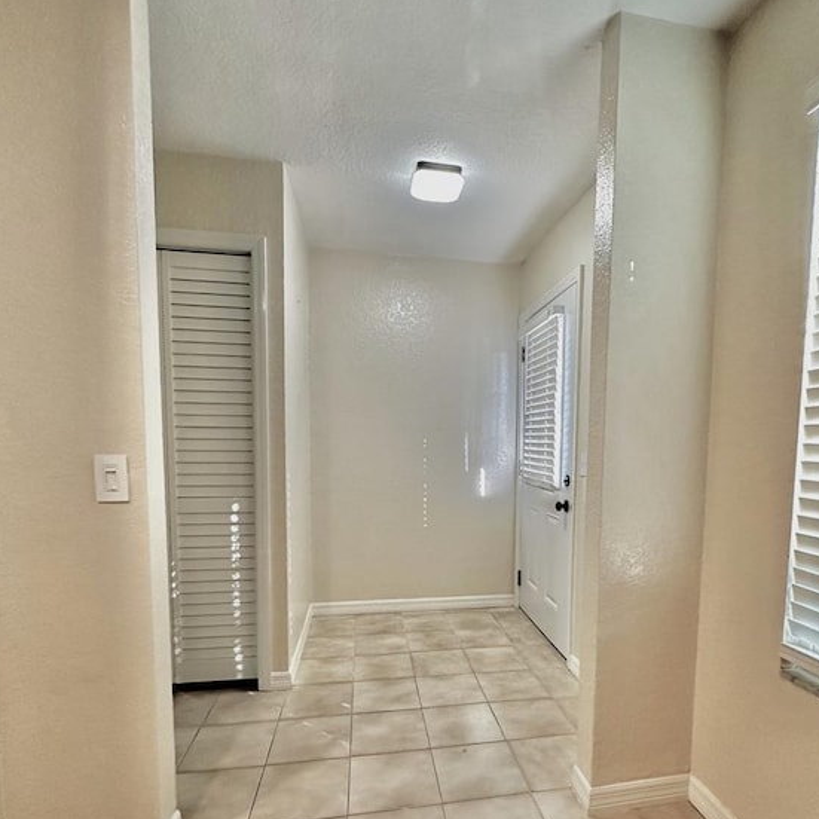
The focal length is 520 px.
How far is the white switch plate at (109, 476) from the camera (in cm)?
140.9
